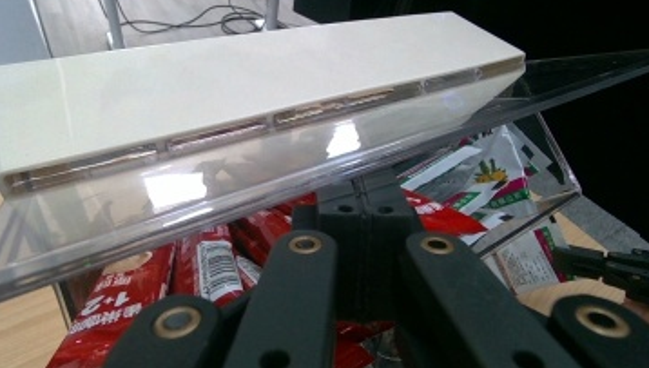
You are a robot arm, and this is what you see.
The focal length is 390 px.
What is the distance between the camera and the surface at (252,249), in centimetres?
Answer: 15.3 centimetres
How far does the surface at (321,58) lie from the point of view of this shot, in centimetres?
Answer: 19.7 centimetres
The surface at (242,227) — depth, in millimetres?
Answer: 161 millimetres
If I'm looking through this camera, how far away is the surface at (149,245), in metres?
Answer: 0.078 metres
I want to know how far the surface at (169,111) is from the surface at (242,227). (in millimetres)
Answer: 53 millimetres
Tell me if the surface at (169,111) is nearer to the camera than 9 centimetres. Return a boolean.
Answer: False
